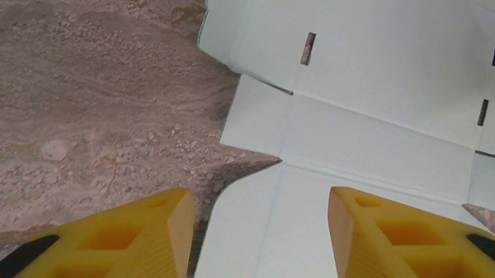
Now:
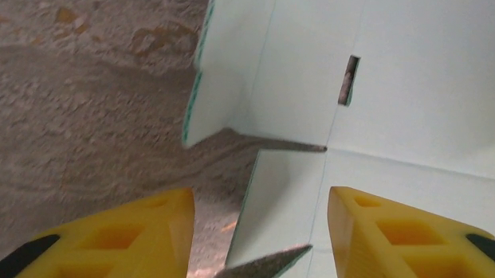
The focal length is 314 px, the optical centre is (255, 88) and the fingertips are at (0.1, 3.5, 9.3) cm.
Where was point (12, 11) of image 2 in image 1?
out of view
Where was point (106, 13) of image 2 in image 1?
out of view
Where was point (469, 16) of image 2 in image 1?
[400, 13]
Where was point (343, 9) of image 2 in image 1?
[304, 2]
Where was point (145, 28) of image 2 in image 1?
[178, 7]
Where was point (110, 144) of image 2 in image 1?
[154, 73]
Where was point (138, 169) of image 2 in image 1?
[169, 91]
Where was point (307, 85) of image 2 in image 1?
[279, 49]
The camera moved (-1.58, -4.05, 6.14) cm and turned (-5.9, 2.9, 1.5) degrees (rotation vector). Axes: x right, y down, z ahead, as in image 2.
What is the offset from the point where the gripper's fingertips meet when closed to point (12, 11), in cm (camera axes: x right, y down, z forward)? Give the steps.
Match in image 1: out of view, so can't triangulate
Depth by eye ≈ 8.8 cm
Right of the camera = (x - centre x) * depth / focal length = (12 - 255) * 8.8 / 314 = -6.8 cm
Down from the camera = (y - centre y) * depth / focal length = (11 - 88) * 8.8 / 314 = -2.2 cm
Offset = (right, down, depth) - fingertips = (-6.8, -2.2, 8.8) - (0.1, 3.5, 9.3) = (-6.9, -5.7, -0.5) cm
Is that point where the fingertips would close? no
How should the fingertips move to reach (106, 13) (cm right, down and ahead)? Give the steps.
Match in image 1: out of view, so can't triangulate
Depth by eye ≈ 9.6 cm
Right of the camera = (x - centre x) * depth / focal length = (106 - 255) * 9.6 / 314 = -4.6 cm
Down from the camera = (y - centre y) * depth / focal length = (13 - 88) * 9.6 / 314 = -2.3 cm
Offset = (right, down, depth) - fingertips = (-4.6, -2.3, 9.6) - (0.1, 3.5, 9.3) = (-4.7, -5.8, 0.3) cm
Is that point where the fingertips would close? no
